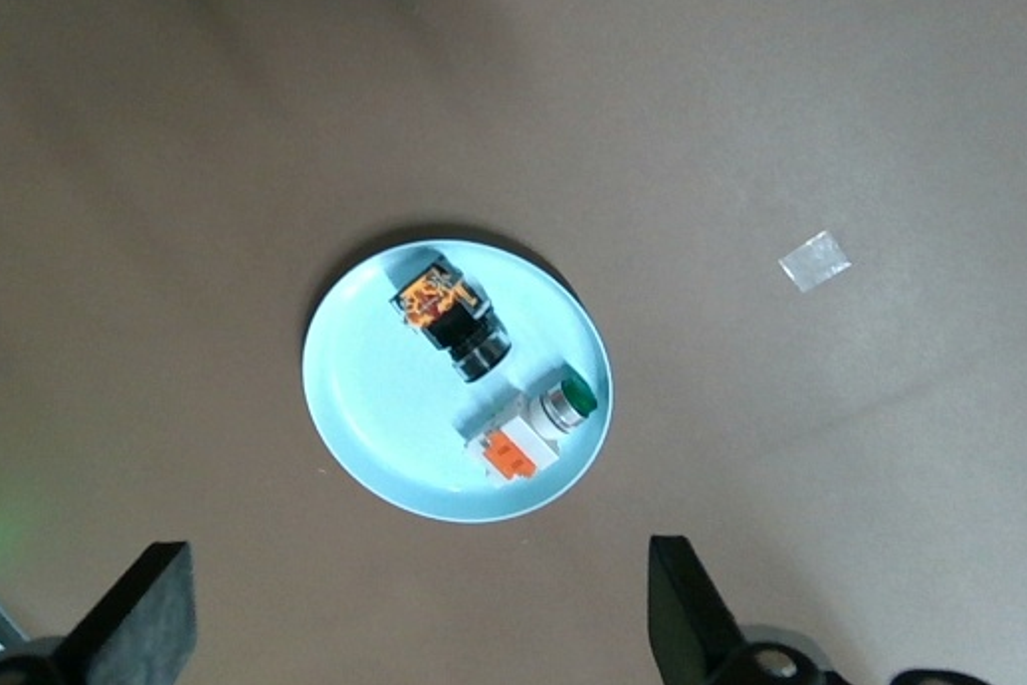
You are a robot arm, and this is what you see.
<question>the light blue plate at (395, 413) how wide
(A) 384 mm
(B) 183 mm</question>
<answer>B</answer>
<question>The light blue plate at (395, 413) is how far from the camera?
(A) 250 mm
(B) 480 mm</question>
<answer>B</answer>
